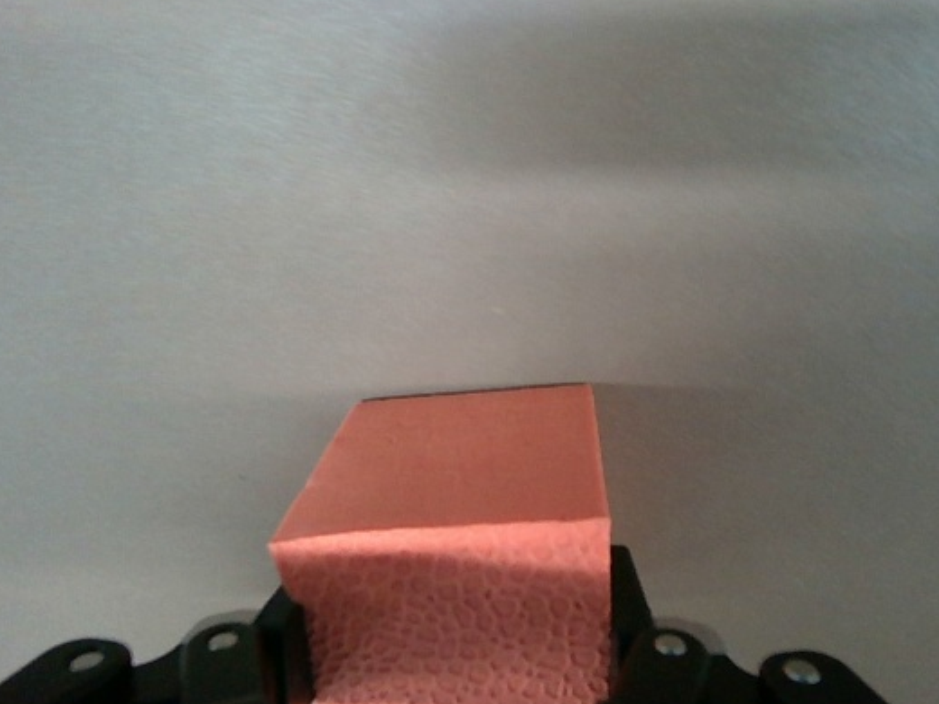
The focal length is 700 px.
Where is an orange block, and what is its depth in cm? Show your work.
Location: (441, 544)
Endpoints: (280, 572), (607, 572)
Span in pixels = 607 - 280 = 327 px
Actual span ≈ 5.7 cm
Distance from the camera = focal length · actual span / span in pixels = 700 · 5.7 / 327 = 12.2 cm
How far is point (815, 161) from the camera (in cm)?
15.6
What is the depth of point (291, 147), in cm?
16.2
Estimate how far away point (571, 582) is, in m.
0.120
